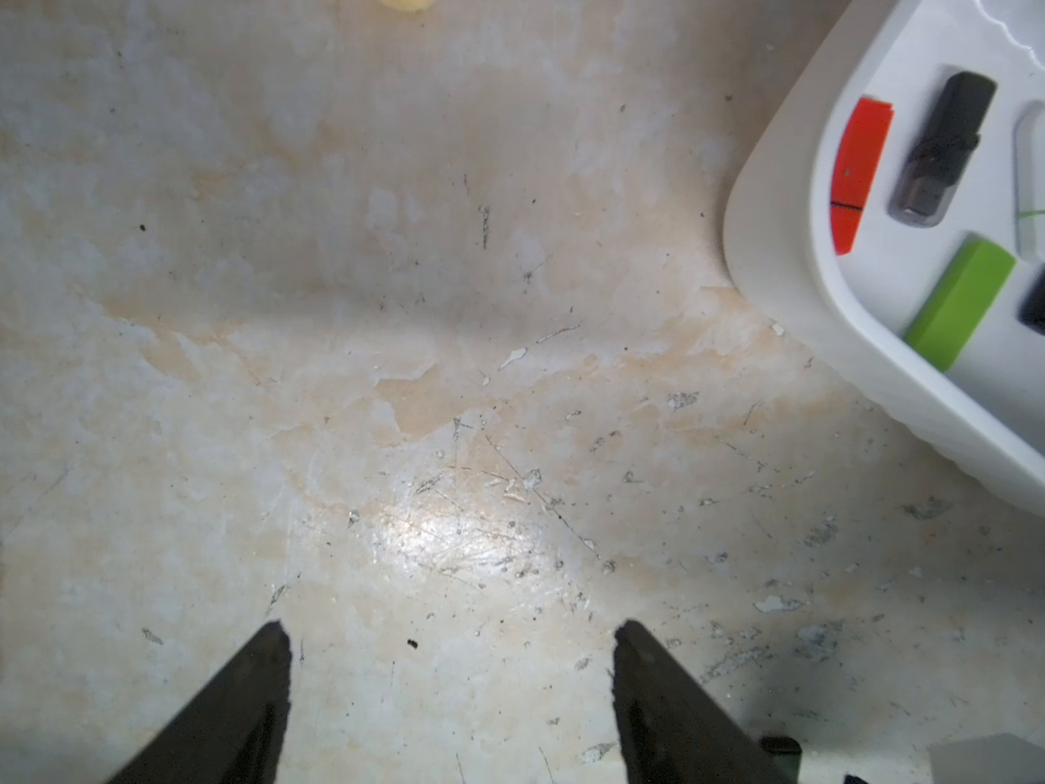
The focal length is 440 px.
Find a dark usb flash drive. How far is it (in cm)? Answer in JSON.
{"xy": [948, 142], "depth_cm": 17.9}
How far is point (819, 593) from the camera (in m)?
0.221
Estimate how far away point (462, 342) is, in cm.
19.7
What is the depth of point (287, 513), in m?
0.207
